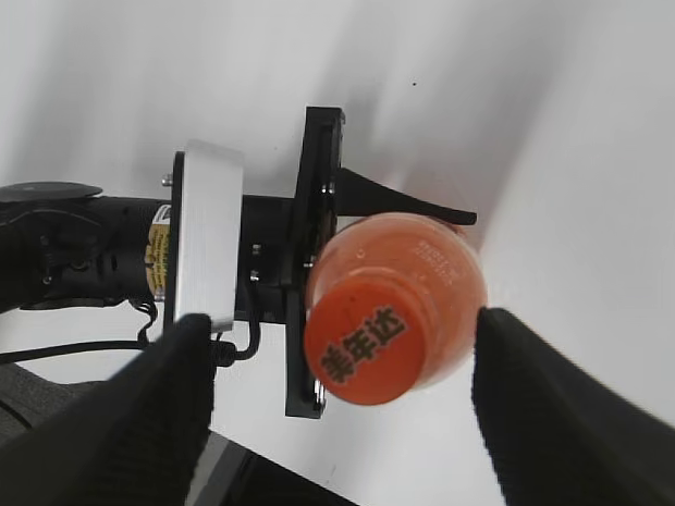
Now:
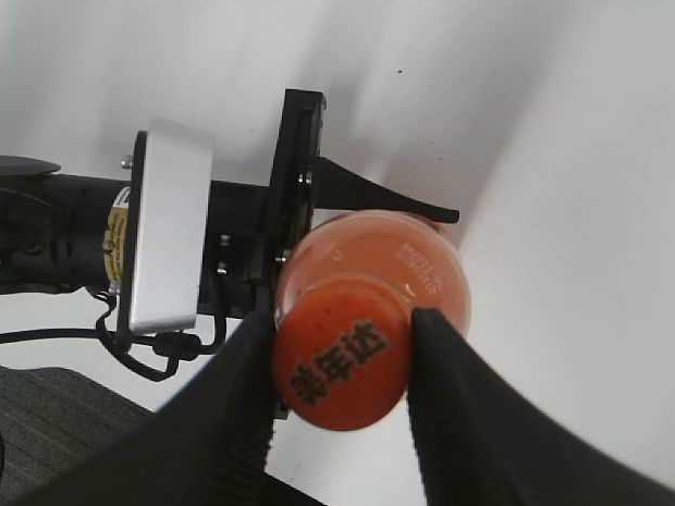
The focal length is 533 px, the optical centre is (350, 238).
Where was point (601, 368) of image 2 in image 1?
[627, 362]
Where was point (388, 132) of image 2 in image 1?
[405, 141]
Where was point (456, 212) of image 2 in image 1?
[473, 214]
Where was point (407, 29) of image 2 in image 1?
[420, 43]
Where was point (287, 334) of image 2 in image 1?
[317, 322]
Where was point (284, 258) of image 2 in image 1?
[311, 263]
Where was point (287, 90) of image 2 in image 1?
[308, 108]
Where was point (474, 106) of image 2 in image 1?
[487, 112]
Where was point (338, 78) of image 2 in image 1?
[355, 93]
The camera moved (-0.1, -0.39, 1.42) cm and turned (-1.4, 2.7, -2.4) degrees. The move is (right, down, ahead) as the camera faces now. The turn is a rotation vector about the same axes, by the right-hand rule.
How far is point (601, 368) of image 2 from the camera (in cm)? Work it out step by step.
In image 1: (627, 362)
Lens distortion: small
Corrected for the turn = (627, 362) rotated by (1.4, -2.7, 2.4) degrees = (589, 356)
Parallax in x = 589 - 601 = -12 px
Pixels from centre = 589 - 350 = 239 px
Depth = (focal length * move right - pixels from centre * move ahead) / parallax = (533 * (-0.1) - 239 * 1.42) / (-12) = (-53.3 - 339.38) / (-12) = -392.68 / (-12) = 32.7 cm
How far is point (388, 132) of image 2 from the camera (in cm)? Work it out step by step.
In image 1: (405, 141)
Lens distortion: small
Corrected for the turn = (405, 141) rotated by (1.4, -2.7, 2.4) degrees = (384, 130)
Parallax in x = 384 - 388 = -4 px, too small to triangulate
Depth ≈ 34.0 cm
